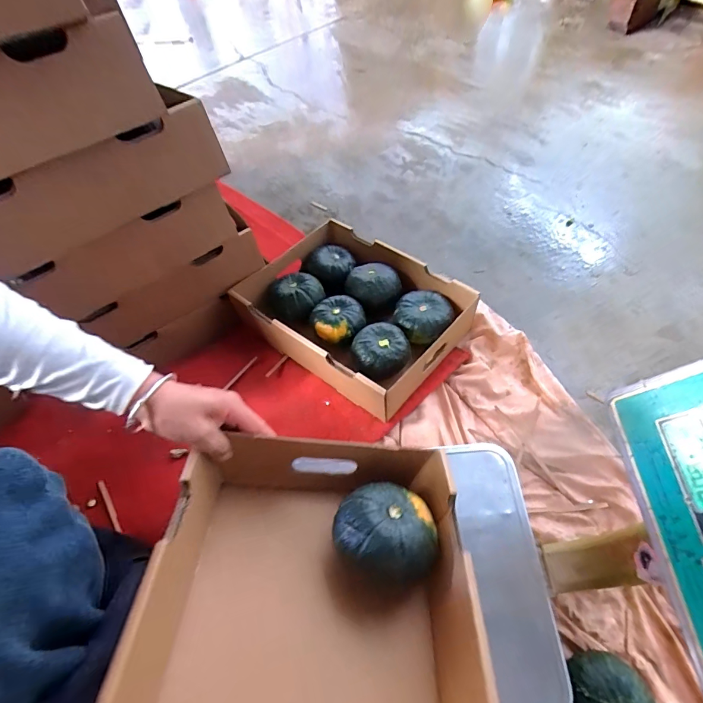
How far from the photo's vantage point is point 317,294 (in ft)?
2.384

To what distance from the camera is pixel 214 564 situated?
0.386 meters

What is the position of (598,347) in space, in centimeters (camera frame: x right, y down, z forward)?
(43.9, -0.5, 67.3)

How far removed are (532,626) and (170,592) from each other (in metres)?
0.364

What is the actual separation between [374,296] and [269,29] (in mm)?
1580

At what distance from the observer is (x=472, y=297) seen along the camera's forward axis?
0.642m

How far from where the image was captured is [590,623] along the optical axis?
443mm

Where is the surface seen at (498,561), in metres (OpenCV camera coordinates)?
(0.170, 0.243, 0.420)

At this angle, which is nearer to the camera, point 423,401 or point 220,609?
point 220,609

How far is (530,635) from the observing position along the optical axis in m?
0.376

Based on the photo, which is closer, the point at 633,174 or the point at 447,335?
the point at 447,335

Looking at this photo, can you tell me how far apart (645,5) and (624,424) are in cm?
153.2

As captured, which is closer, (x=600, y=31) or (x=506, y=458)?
(x=506, y=458)

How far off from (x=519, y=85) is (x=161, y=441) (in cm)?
169.1

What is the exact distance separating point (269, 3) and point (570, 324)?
1703mm

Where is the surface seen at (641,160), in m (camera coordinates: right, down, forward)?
(0.694, -0.448, 0.945)

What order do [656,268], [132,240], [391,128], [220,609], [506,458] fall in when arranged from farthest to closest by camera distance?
[391,128]
[656,268]
[132,240]
[506,458]
[220,609]

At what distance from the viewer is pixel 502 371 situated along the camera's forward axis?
0.659 m

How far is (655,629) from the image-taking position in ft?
1.409

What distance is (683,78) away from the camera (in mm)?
1158

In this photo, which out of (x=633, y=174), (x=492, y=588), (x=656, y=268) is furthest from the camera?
(x=633, y=174)

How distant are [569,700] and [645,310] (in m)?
0.650

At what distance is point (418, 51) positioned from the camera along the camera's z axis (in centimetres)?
129.6
